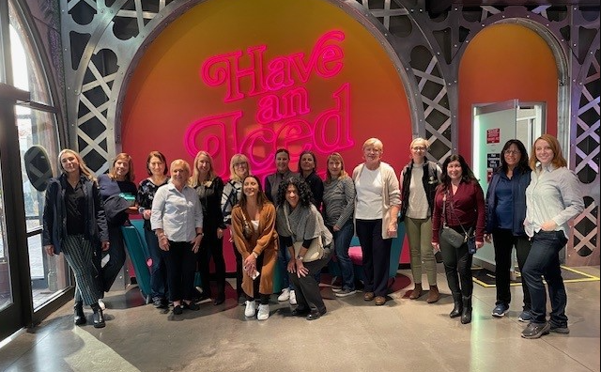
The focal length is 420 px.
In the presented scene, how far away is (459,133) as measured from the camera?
516cm

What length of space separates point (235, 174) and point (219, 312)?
1.29m

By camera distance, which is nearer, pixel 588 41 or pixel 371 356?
pixel 371 356

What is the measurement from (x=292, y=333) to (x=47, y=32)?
3.85m

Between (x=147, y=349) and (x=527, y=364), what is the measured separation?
266 cm

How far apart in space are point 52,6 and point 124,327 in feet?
11.0

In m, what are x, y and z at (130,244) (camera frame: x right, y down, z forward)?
(-1.63, 0.56, 4.03)

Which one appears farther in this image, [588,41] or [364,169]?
[588,41]

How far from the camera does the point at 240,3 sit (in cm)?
480

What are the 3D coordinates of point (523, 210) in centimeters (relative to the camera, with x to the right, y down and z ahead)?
(175, 20, 330)

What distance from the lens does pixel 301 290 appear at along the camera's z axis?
12.1 ft

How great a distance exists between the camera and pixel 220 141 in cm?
490

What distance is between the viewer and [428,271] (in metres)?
4.00

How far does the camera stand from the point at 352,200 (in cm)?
405

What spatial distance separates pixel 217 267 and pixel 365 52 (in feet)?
9.79

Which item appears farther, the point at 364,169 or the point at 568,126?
the point at 568,126

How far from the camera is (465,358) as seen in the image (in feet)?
9.44

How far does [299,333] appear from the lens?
337 cm

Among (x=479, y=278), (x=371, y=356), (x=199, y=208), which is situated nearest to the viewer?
(x=371, y=356)

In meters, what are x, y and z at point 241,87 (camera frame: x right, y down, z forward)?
(-0.68, -1.14, 4.89)

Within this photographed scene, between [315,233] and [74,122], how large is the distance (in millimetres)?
2991

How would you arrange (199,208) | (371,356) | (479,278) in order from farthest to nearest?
1. (479,278)
2. (199,208)
3. (371,356)

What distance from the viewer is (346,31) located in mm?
4949
